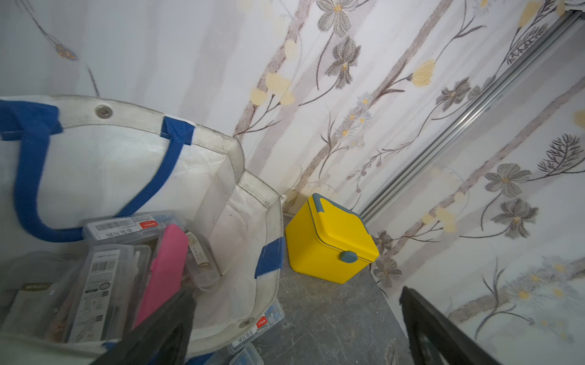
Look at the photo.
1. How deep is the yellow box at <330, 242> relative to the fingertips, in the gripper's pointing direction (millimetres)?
About 298 millimetres
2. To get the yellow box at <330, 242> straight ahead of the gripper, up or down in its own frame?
Down
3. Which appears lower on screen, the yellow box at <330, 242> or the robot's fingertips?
The robot's fingertips
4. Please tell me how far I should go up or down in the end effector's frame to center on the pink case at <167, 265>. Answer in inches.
Down 5.3 inches
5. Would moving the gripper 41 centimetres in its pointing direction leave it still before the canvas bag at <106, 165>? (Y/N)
N
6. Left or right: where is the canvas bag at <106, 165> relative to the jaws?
Left
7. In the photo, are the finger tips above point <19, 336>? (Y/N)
Y
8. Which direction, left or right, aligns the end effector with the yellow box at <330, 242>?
Right
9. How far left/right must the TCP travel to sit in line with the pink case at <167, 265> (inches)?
Left 7.0 inches
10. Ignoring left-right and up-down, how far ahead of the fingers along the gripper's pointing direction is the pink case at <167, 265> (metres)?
About 0.139 metres
